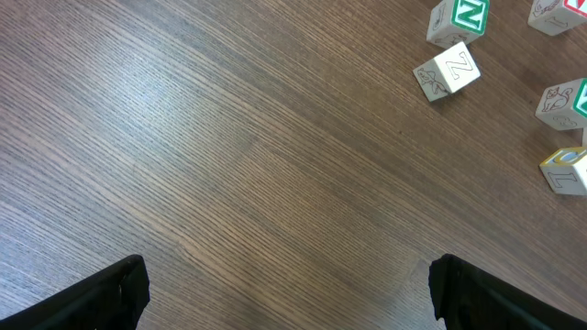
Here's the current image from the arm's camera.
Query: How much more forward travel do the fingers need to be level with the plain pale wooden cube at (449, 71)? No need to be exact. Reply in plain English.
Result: The remaining forward travel before the fingers are even with the plain pale wooden cube at (449, 71) is 16 cm.
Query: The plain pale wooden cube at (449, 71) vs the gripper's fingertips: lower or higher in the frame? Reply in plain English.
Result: In the frame, the plain pale wooden cube at (449, 71) appears higher than the gripper's fingertips.
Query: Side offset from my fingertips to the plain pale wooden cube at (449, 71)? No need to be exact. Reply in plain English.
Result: Laterally, the plain pale wooden cube at (449, 71) lies away from the gripper tips by 12 cm to the right.
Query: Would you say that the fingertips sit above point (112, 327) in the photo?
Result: Yes.
